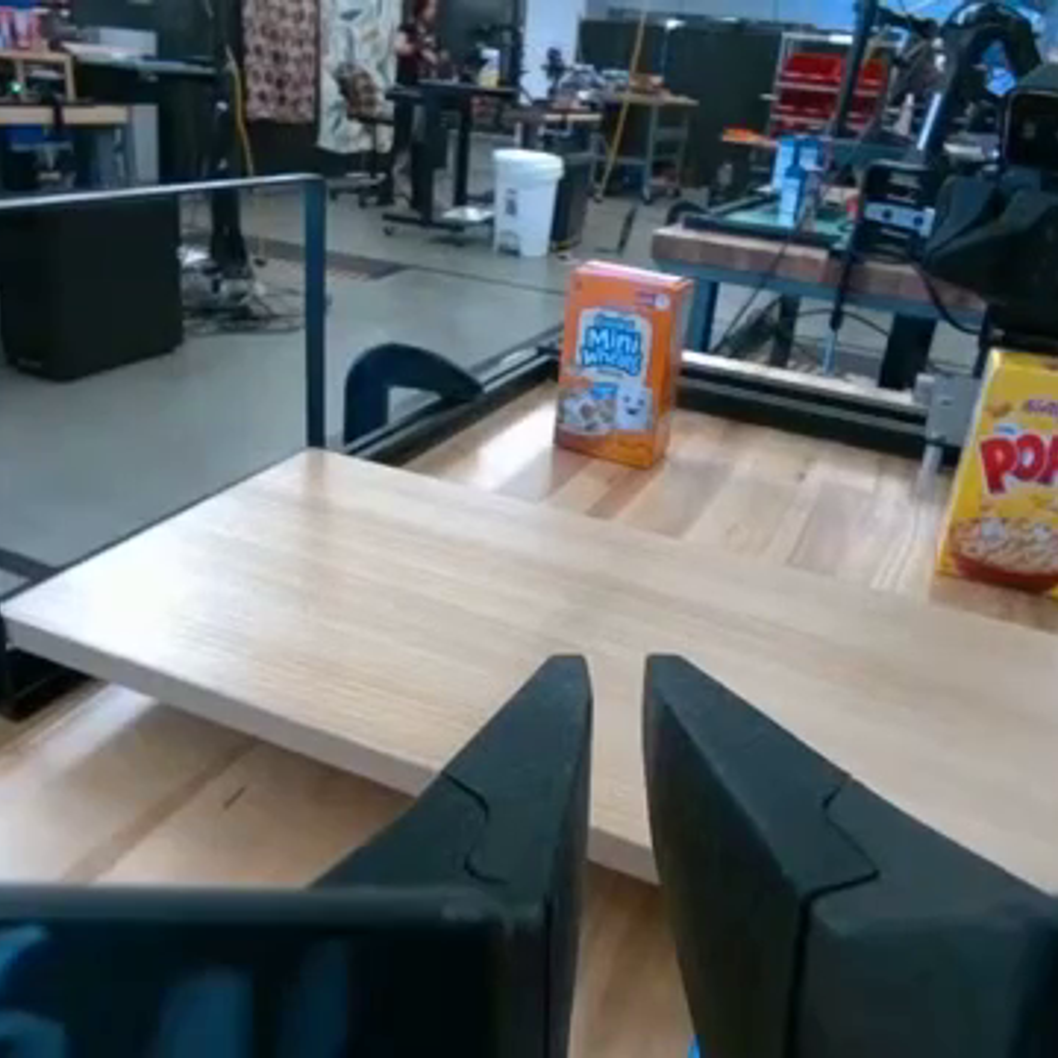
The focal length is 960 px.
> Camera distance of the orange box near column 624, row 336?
The camera is 61.5 cm from the orange box near column 624, row 336.
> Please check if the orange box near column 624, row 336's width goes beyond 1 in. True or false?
true
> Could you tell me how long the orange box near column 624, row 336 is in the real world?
around 12.5 cm
